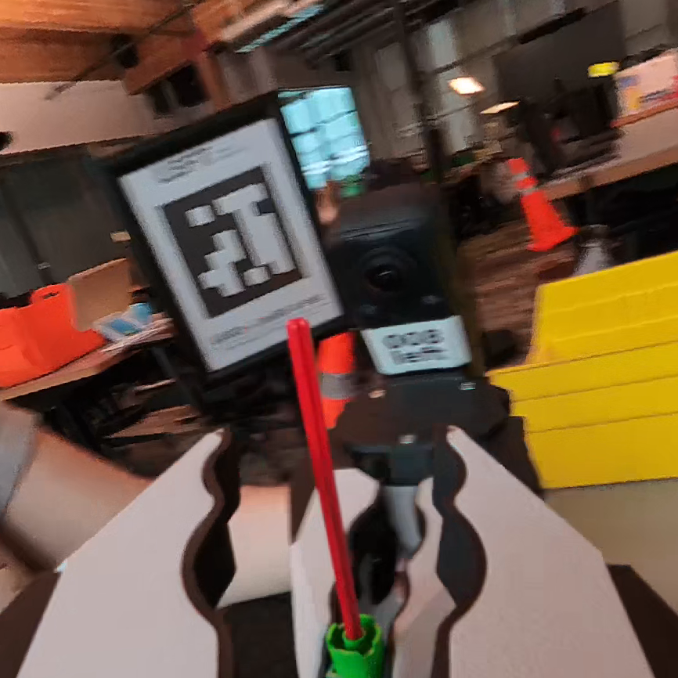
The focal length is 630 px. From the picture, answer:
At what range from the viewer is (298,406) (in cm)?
95.6

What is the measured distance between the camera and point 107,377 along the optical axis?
8.519ft

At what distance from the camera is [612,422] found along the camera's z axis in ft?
1.336

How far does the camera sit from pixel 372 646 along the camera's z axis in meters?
0.158

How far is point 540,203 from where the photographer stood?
5.168 meters

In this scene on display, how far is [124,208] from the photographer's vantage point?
840mm

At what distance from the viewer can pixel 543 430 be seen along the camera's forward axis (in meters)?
0.428
